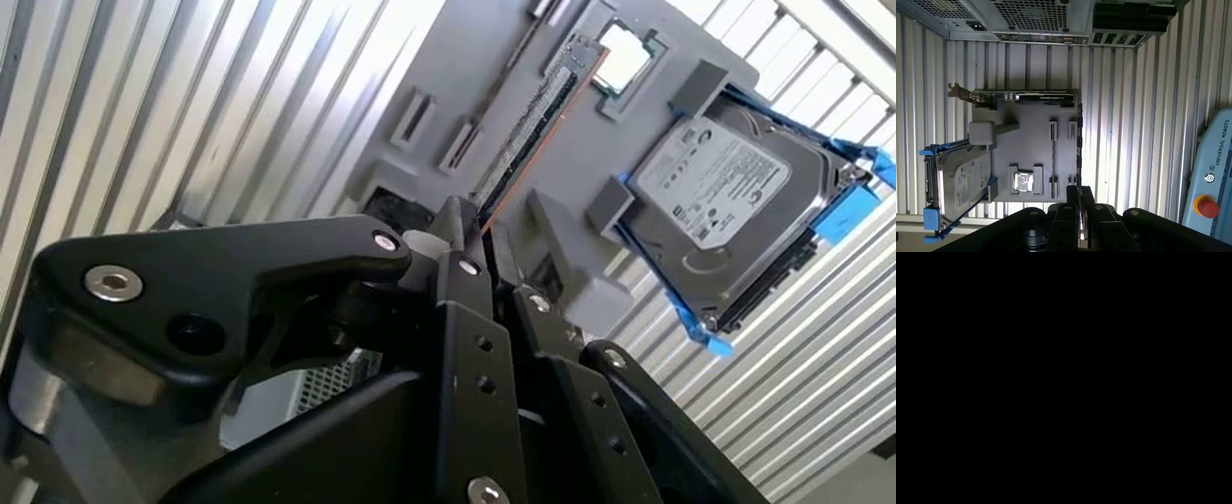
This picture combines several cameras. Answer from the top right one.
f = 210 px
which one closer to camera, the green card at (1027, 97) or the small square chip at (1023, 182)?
green card
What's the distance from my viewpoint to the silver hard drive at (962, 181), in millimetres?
296
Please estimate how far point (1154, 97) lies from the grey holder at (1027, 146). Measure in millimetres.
255
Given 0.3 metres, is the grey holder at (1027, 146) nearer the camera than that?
no
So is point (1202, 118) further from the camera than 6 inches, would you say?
yes
